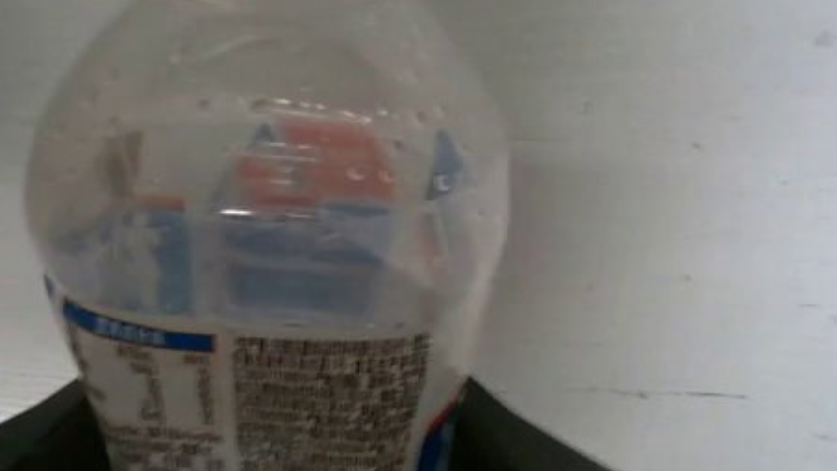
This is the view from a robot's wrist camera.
Input: Do you know how far the fingertips are from the labelled bottle, in centimeters? Answer in JSON.
Output: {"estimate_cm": 5.3}
